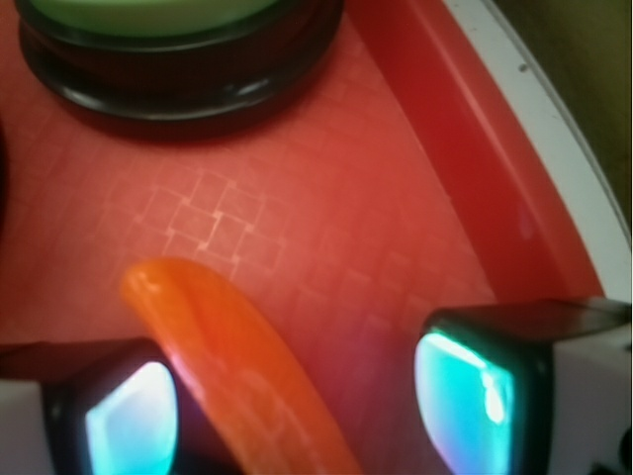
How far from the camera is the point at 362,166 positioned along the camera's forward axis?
8.6cm

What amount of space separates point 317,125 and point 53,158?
0.220ft

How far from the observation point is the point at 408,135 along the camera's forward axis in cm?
9.0

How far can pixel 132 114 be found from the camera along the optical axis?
2.82 inches

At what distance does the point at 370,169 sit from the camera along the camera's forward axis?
86 mm

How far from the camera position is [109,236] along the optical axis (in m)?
0.074

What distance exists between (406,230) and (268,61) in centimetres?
5.3

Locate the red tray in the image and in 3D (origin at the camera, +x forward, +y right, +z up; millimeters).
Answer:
[297, 229], at (80, -1, 3)

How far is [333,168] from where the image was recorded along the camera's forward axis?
8.5 cm

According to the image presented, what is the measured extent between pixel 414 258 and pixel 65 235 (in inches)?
3.32

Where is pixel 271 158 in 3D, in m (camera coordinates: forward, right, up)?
(0.083, -0.007, 0.021)

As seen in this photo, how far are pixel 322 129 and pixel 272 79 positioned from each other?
19 millimetres

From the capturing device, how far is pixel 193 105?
0.239 ft

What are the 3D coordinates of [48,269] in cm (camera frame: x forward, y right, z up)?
(7.1, -5.7, -0.6)

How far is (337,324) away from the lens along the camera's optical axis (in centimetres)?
7.6

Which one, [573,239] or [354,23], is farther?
[354,23]
